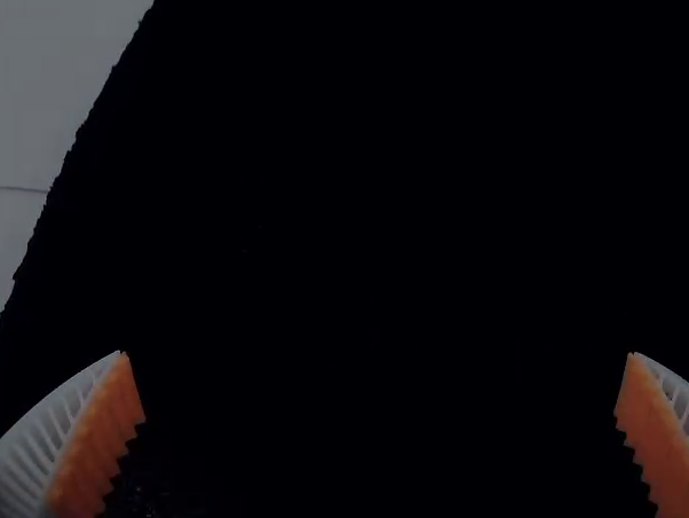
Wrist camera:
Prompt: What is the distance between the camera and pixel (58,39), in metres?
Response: I'd estimate 0.30 metres.

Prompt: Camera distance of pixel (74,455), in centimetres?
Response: About 10 centimetres.

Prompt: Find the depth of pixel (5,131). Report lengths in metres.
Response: Estimated at 0.27 metres.

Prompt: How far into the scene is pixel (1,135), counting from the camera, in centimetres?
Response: I'd estimate 27 centimetres.

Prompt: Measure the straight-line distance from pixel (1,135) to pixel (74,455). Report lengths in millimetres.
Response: It comes to 242 millimetres.

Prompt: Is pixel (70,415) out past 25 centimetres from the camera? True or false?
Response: false

